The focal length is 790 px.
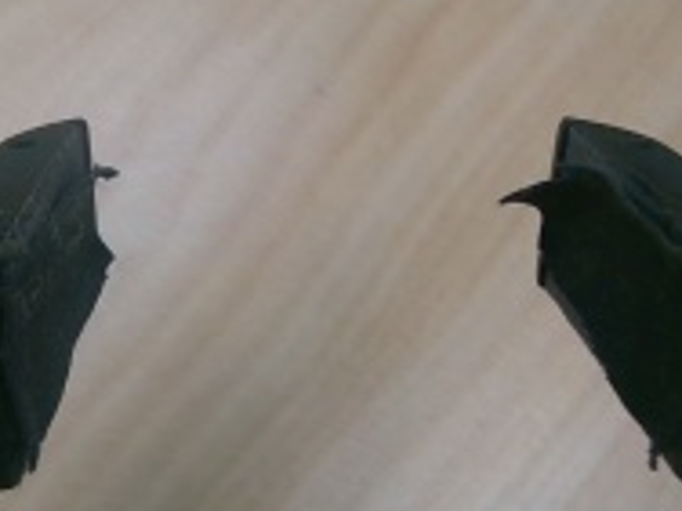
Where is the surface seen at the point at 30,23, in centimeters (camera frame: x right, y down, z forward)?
(-7.9, -5.9, 19.1)

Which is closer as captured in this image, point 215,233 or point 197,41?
point 215,233

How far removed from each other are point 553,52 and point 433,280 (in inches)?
3.40

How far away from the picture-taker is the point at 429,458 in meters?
0.170

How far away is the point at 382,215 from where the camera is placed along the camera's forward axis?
7.57 inches

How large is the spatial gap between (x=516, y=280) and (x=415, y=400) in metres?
0.041

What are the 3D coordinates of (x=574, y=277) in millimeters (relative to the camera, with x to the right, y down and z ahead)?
(29, 3, 104)

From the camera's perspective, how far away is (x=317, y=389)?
170mm

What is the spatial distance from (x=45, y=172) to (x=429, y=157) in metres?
0.130

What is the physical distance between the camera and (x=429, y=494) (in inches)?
6.59

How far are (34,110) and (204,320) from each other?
66mm

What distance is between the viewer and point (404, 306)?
0.183 meters

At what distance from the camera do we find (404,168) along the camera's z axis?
0.200 metres

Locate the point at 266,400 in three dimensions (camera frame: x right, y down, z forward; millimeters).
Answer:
(-16, 30, 167)

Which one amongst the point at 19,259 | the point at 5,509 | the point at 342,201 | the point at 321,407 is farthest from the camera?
the point at 342,201

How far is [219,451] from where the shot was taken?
0.525ft

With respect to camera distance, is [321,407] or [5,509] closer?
[5,509]

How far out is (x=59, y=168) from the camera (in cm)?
9.0

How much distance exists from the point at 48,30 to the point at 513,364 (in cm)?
13.9

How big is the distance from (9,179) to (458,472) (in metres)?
0.118

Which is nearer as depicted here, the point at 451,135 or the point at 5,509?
the point at 5,509

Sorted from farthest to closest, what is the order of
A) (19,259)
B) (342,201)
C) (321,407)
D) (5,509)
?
1. (342,201)
2. (321,407)
3. (5,509)
4. (19,259)

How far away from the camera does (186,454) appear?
158 millimetres
